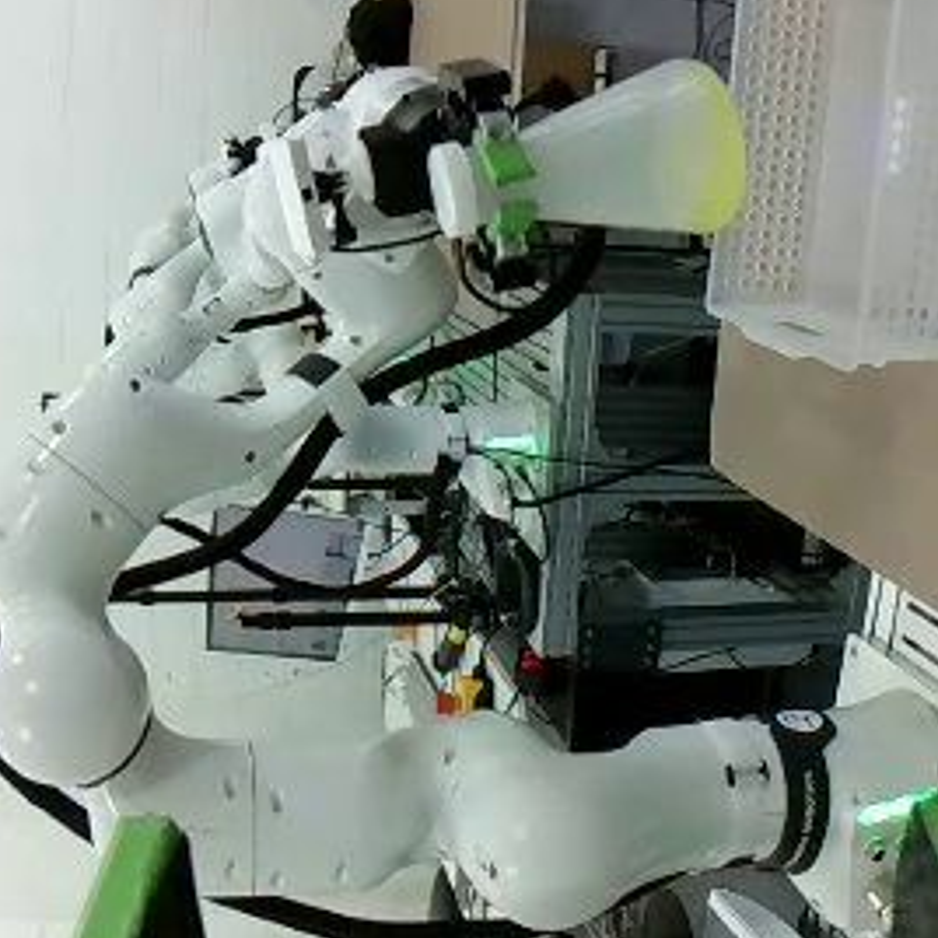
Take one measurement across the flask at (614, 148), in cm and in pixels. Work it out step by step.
Real size ~ 12.5 cm
Endpoints: (523, 148), (743, 148)
Size in pixels = 743 - 523 = 220 px
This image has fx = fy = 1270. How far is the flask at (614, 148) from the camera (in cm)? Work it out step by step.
Distance = focal length * real size / size in pixels = 1270 * 12.5 / 220 = 72.2 cm
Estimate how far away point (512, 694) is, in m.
2.02
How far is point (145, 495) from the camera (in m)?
0.82
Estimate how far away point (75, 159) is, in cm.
454.6
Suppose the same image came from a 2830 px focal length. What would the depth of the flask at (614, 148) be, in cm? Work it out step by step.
Distance = focal length * real size / size in pixels = 2830 * 12.5 / 220 = 160.8 cm
